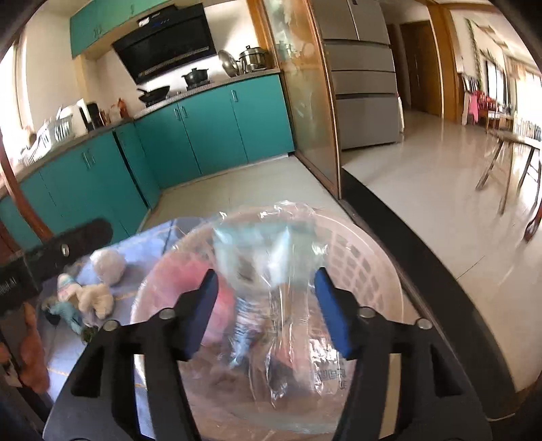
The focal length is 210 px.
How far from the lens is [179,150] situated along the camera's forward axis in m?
1.58

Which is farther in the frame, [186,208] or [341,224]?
[186,208]

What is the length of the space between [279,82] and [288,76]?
0.538 ft

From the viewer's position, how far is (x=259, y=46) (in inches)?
60.79

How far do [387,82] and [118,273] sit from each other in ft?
6.97

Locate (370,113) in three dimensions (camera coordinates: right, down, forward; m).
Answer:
(0.886, -0.921, 1.486)

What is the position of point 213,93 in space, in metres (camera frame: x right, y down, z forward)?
(-0.430, -0.992, 1.386)

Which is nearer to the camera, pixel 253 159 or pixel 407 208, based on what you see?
pixel 407 208

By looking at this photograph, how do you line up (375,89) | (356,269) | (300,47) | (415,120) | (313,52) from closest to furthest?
(356,269) → (313,52) → (300,47) → (375,89) → (415,120)

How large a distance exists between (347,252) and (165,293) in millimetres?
234

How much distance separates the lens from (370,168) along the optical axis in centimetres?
136.8

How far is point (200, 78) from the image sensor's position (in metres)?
1.47

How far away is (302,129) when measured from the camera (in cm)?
139.2

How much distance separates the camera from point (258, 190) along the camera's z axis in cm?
140.9

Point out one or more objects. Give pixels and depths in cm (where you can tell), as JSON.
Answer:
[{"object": "crinkled clear plastic bag", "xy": [271, 271]}, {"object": "basket", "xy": [359, 257], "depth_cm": 22.1}]

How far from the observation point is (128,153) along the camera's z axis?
1236 mm

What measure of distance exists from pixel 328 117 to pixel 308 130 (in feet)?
1.34

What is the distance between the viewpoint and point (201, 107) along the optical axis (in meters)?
1.43
